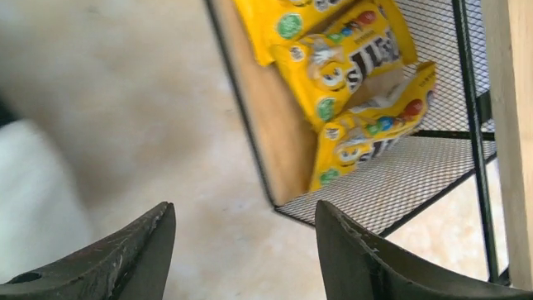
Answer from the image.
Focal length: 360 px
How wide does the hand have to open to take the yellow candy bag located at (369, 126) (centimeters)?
4 cm
